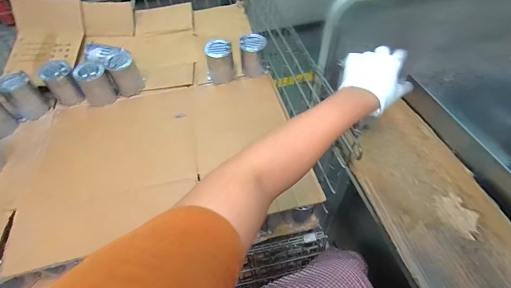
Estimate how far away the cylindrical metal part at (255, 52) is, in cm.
93.8
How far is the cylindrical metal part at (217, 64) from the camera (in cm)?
92.6
